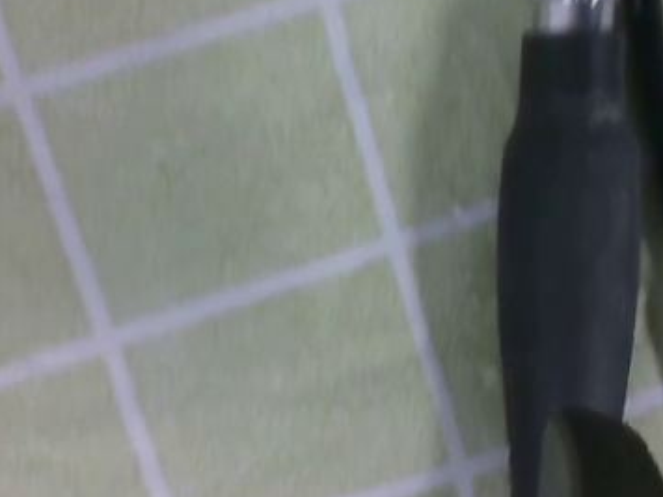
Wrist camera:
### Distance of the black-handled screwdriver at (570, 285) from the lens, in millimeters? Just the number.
167

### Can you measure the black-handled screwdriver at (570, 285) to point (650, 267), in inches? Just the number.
1.1

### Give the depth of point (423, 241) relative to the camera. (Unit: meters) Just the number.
0.183

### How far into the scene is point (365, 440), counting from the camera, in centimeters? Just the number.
18.7

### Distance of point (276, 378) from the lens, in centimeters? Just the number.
18.3

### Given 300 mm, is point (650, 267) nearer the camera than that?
Yes

